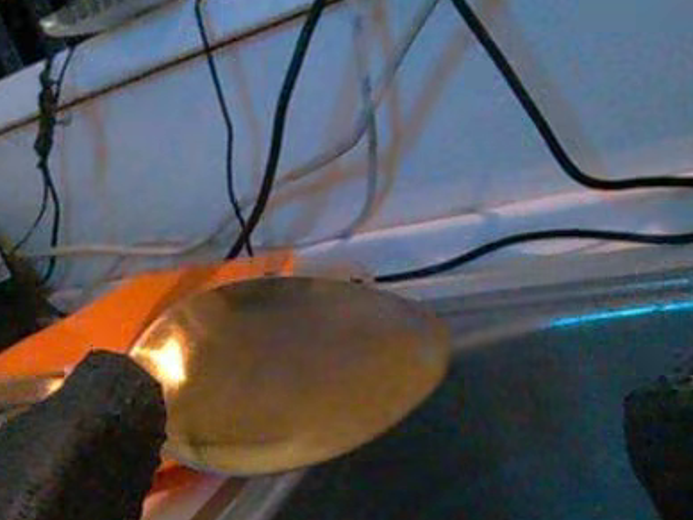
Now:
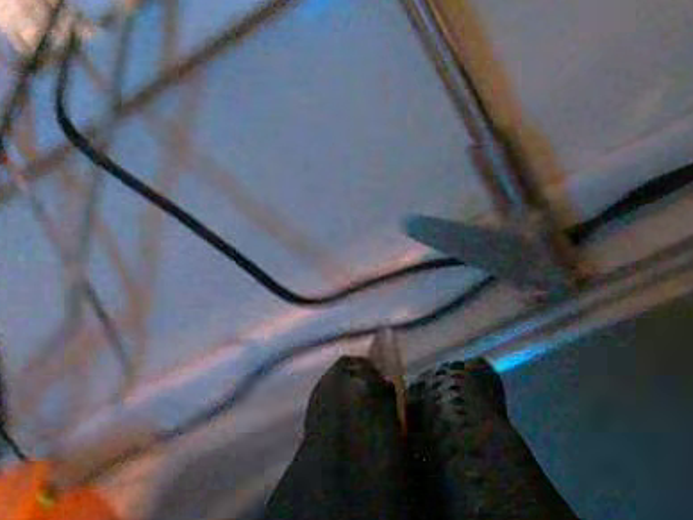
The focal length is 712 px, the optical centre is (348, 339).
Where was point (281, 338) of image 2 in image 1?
[521, 220]
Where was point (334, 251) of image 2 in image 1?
[611, 148]
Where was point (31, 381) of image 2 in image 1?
[278, 193]
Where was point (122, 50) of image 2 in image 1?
out of view
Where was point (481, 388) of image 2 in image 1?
on the gripper
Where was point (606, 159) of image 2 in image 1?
out of view
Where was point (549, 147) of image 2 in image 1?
out of view
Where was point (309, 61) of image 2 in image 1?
out of view
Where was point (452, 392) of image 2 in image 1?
on the gripper
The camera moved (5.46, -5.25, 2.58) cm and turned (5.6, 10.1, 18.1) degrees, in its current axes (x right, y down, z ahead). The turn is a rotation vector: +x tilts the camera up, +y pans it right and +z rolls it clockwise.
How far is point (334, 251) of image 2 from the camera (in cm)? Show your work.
Match in image 1: (611, 148)
Lens distortion: small
Corrected for the turn = (611, 148) rotated by (-5.6, -10.1, -18.1) degrees = (417, 178)
Disparity in x = 417 - 334 = 83 px
Pixels from centre = 417 - 348 = 69 px
Depth = (focal length × move right - pixels from centre × move ahead) / disparity = (712 × 5.46 - 69 × 2.58) / 83 = (3887.52 - 178.02) / 83 = 3709.5 / 83 = 44.7 cm
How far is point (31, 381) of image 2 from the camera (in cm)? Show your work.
Match in image 1: (278, 193)
Lens distortion: small
Corrected for the turn = (278, 193) rotated by (-5.6, -10.1, -18.1) degrees = (119, 309)
Disparity in x = 119 - 31 = 88 px
Pixels from centre = 119 - 348 = -229 px
Depth = (focal length × move right - pixels from centre × move ahead) / disparity = (712 × 5.46 - (-229) × 2.58) / 88 = (3887.52 - (-590.82)) / 88 = 4478.34 / 88 = 50.9 cm
